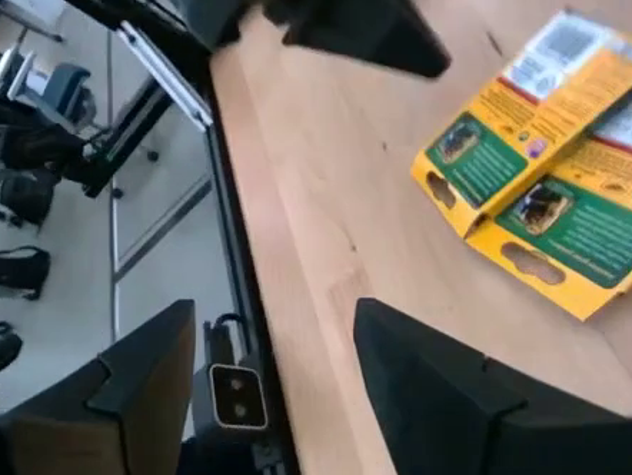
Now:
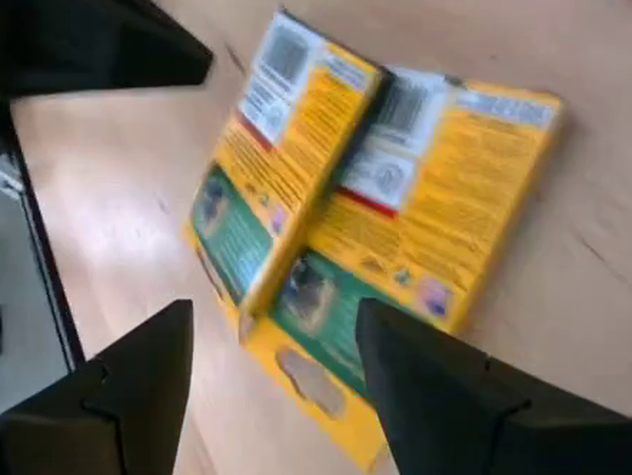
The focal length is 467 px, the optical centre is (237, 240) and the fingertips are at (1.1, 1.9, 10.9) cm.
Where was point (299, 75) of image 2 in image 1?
[581, 54]
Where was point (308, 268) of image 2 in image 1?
[546, 189]
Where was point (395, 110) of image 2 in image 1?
out of view
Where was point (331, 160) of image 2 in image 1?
[600, 113]
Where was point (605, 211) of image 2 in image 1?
out of view
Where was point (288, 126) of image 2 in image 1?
[561, 88]
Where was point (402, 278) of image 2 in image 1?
out of view
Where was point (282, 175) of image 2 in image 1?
[548, 119]
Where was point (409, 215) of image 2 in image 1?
out of view
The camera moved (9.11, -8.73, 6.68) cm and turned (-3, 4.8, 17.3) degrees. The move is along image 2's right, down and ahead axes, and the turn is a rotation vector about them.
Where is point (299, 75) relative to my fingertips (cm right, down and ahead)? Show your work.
Same point in image 1: (581, 54)
Lens distortion: small
Without the rotation = (581, 54) rotated by (3, -4.8, -17.3) degrees = (462, -51)
Shift in x = 462 - 299 = 163 px
Pixels from centre = 462 - 237 = 225 px
Depth = (focal length · move right - pixels from centre · move ahead) / shift = (467 · 9.11 - 225 · 6.68) / 163 = (4254.37 - 1503) / 163 = 2751.37 / 163 = 16.9 cm
Right of the camera = (x - centre x) · depth / focal length = (299 - 237) · 16.9 / 467 = 2.2 cm
Down from the camera = (y - centre y) · depth / focal length = (75 - 240) · 16.9 / 467 = -6.0 cm
From the fingertips = (right, down, depth) - fingertips = (2.2, -6.0, 16.9) - (1.1, 1.9, 10.9) = (1.1, -7.9, 6.0) cm
Would closing now pinch that exact spot? no
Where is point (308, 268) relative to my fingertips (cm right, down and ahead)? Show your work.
Same point in image 1: (546, 189)
Lens distortion: small
Without the rotation = (546, 189) rotated by (3, -4.8, -17.3) degrees = (465, 87)
Shift in y = 87 - 268 = -181 px
Pixels from centre = 87 - 240 = -153 px
Depth = (focal length · move down - pixels from centre · move ahead) / shift = (467 · (-8.73) - (-153) · 6.68) / (-181) = (-4076.91 - (-1022.04)) / (-181) = -3054.87 / (-181) = 16.9 cm
Right of the camera = (x - centre x) · depth / focal length = (308 - 237) · 16.9 / 467 = 2.6 cm
Down from the camera = (y - centre y) · depth / focal length = (268 - 240) · 16.9 / 467 = 1.0 cm
From the fingertips = (right, down, depth) - fingertips = (2.6, 1.0, 16.9) - (1.1, 1.9, 10.9) = (1.5, -0.9, 6.0) cm
Would closing now pinch that exact spot? no
